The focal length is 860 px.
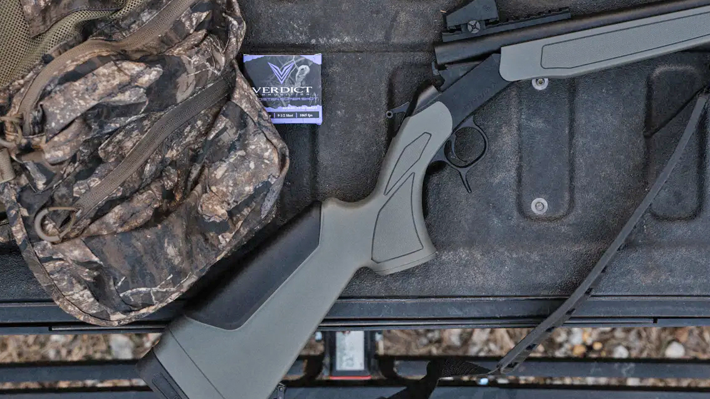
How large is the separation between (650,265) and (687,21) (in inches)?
19.9

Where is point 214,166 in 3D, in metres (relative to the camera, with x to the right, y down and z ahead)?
(-0.26, -0.06, 1.63)

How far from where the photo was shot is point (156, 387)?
5.45 feet

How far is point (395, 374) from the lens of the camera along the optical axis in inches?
74.4

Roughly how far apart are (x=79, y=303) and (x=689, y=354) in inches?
64.7

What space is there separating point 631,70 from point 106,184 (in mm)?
1048

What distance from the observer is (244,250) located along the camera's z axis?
5.75 feet

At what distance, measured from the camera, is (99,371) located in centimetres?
186

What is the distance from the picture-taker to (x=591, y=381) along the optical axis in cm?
226

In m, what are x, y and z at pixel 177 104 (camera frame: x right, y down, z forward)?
(-0.32, -0.17, 1.53)

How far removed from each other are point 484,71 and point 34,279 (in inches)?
39.3

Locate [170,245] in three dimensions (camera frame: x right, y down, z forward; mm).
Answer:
(-341, 85, 1596)

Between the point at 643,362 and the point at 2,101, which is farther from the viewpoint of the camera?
the point at 643,362

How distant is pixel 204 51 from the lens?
1.53 meters

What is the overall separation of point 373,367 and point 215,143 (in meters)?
0.61

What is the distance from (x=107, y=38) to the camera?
1.53 meters

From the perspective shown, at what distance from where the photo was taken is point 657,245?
1.79 m

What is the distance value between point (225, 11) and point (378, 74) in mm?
334

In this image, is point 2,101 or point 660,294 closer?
point 2,101

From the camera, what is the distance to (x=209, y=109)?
1.61m
